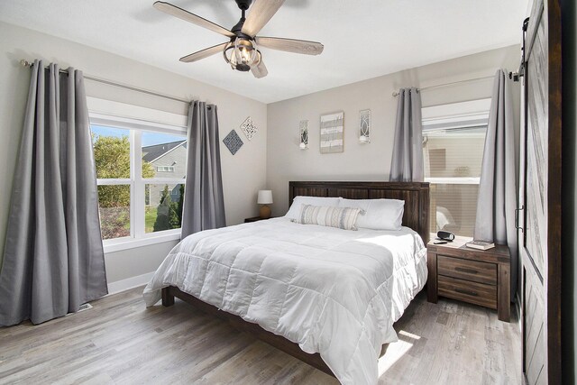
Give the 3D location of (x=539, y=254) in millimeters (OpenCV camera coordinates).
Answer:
(1000, 248, 1104)

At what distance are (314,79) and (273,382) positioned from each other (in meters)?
3.41

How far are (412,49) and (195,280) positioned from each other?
121 inches

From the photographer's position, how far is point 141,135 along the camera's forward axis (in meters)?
3.39

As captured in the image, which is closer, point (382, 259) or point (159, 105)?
point (382, 259)

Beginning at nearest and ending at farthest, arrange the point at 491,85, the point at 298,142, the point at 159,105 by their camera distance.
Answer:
the point at 491,85, the point at 159,105, the point at 298,142

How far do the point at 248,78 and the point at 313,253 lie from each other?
2705mm

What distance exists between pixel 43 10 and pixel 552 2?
325 cm

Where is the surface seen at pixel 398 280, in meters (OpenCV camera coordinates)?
(0.83, 0.67, 2.10)

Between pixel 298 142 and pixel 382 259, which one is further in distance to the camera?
pixel 298 142

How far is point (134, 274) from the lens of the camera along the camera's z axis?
330 cm

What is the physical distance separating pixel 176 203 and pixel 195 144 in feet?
2.78

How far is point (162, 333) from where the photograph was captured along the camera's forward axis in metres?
2.25

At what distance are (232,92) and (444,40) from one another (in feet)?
9.35

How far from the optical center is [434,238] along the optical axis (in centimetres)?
321

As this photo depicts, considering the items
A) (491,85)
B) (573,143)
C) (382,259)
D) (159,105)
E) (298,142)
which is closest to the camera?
(573,143)

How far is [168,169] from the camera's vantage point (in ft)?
12.1

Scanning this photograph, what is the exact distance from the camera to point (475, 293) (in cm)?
258

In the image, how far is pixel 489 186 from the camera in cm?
276

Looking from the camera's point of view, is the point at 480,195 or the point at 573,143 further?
the point at 480,195

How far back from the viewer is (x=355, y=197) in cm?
367

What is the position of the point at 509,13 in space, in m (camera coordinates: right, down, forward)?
(1.80, -1.46, 2.25)

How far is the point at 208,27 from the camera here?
2.02 meters
